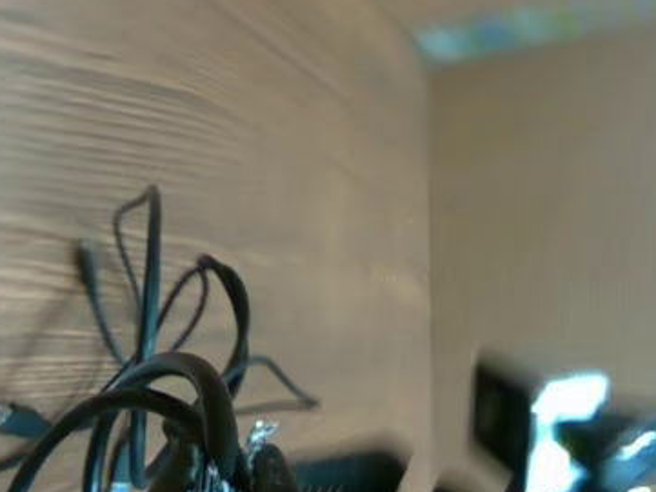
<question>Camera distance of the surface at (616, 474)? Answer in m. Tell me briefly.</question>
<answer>Its depth is about 0.197 m.</answer>
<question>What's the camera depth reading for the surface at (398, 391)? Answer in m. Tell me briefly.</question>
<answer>It's about 0.852 m away.</answer>
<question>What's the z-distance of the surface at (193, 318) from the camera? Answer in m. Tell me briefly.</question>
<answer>The depth is 0.461 m.</answer>
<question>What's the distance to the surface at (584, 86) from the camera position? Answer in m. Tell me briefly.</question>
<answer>That's 0.937 m.</answer>
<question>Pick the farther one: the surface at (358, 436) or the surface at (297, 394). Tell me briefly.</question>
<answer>The surface at (358, 436), by depth.</answer>
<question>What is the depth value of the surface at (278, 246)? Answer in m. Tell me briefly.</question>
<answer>Roughly 0.586 m.</answer>
